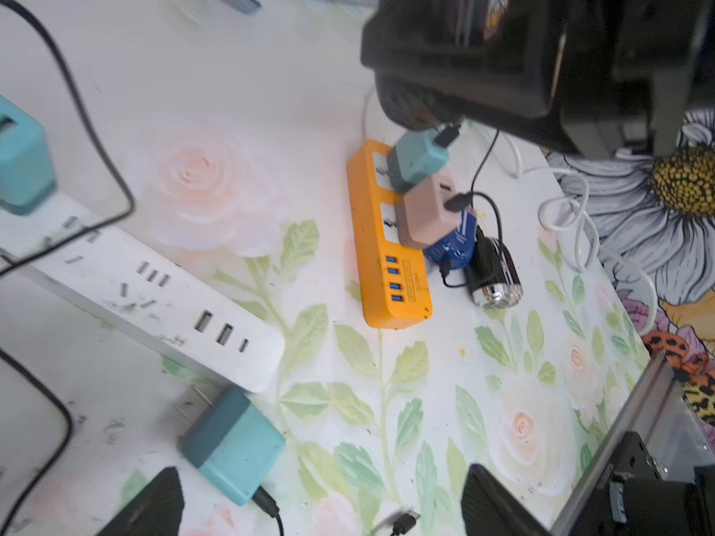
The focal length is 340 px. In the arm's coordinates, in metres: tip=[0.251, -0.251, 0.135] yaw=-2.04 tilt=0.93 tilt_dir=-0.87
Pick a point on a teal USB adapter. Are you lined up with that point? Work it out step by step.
Teal USB adapter: pixel (236, 447)
Spot straight below the gripper: (235, 460)
Offset right in the picture ≈ 0.000 m
Offset up in the picture ≈ 0.006 m
Picture right, in the arm's axes = (cos(yaw), sin(yaw)) = (cos(-2.04), sin(-2.04)) = (-0.452, -0.892)
Picture up, in the arm's axes = (-sin(yaw), cos(yaw)) = (0.892, -0.452)
Move = offset right * picture right + offset up * picture up = 0.000 * (-0.452, -0.892) + 0.006 * (0.892, -0.452) = (0.005, -0.003) m
New position = tip + move = (0.251, -0.251) + (0.005, -0.003) = (0.256, -0.254) m
Distance to move = sqrt(0.005^2 + (-0.003)^2) = 0.006 m
Lined up (within 0.02 m)? 0.006 < 0.02, so yes
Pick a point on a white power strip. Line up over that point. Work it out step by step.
White power strip: pixel (145, 295)
Spot straight below the gripper: (235, 460)
Offset right in the picture ≈ -0.056 m
Offset up in the picture ≈ 0.080 m
Picture right, in the arm's axes = (cos(yaw), sin(yaw)) = (cos(-2.04), sin(-2.04)) = (-0.452, -0.892)
Picture up, in the arm's axes = (-sin(yaw), cos(yaw)) = (0.892, -0.452)
Move = offset right * picture right + offset up * picture up = -0.056 * (-0.452, -0.892) + 0.080 * (0.892, -0.452) = (0.097, 0.014) m
New position = tip + move = (0.251, -0.251) + (0.097, 0.014) = (0.348, -0.237) m
Distance to move = sqrt(0.097^2 + 0.014^2) = 0.098 m
Lined up before the move (within 0.02 m)? 0.098 >= 0.02, so no
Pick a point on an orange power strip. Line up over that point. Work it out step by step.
Orange power strip: pixel (388, 264)
Spot straight below the gripper: (235, 460)
Offset right in the picture ≈ 0.113 m
Offset up in the picture ≈ 0.133 m
Picture right, in the arm's axes = (cos(yaw), sin(yaw)) = (cos(-2.04), sin(-2.04)) = (-0.452, -0.892)
Picture up, in the arm's axes = (-sin(yaw), cos(yaw)) = (0.892, -0.452)
Move = offset right * picture right + offset up * picture up = 0.113 * (-0.452, -0.892) + 0.133 * (0.892, -0.452) = (0.068, -0.161) m
New position = tip + move = (0.251, -0.251) + (0.068, -0.161) = (0.319, -0.412) m
Distance to move = sqrt(0.068^2 + (-0.161)^2) = 0.175 m
Lined up before the move (within 0.02 m)? 0.175 >= 0.02, so no
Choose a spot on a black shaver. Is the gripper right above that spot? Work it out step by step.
Black shaver: pixel (494, 279)
Spot straight below the gripper: (235, 460)
Offset right in the picture ≈ 0.251 m
Offset up in the picture ≈ 0.147 m
Picture right, in the arm's axes = (cos(yaw), sin(yaw)) = (cos(-2.04), sin(-2.04)) = (-0.452, -0.892)
Picture up, in the arm's axes = (-sin(yaw), cos(yaw)) = (0.892, -0.452)
Move = offset right * picture right + offset up * picture up = 0.251 * (-0.452, -0.892) + 0.147 * (0.892, -0.452) = (0.018, -0.290) m
New position = tip + move = (0.251, -0.251) + (0.018, -0.290) = (0.269, -0.541) m
Distance to move = sqrt(0.018^2 + (-0.290)^2) = 0.291 m
Lined up (within 0.02 m)? 0.291 >= 0.02, so no
